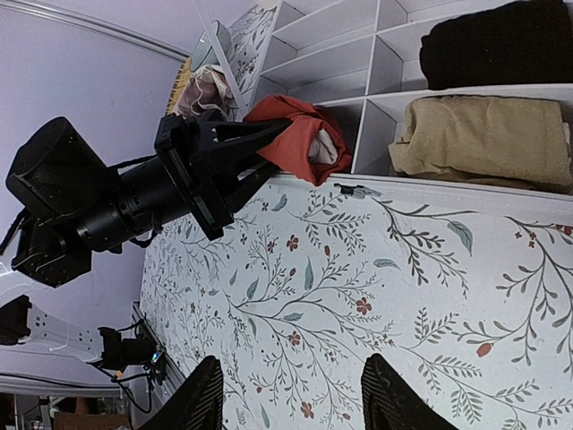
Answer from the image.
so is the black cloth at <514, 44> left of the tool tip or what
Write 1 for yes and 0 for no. 0
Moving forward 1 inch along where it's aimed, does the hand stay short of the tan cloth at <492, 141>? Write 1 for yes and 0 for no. 1
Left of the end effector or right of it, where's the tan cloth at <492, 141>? The side of the gripper that the tan cloth at <492, 141> is on is the right.
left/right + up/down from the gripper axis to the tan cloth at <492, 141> In gripper coordinates, pointing the fingers straight at the tan cloth at <492, 141> calls for a shift of 0.10 metres to the right and 0.07 metres up.
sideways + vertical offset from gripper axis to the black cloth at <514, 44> In the tool frame, pointing the fingers straight at the black cloth at <514, 44> calls for a shift of 0.12 metres to the right and 0.12 metres up.
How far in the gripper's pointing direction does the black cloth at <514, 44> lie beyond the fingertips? In the pointing direction, the distance still to close between the jaws and the black cloth at <514, 44> is 0.08 metres.
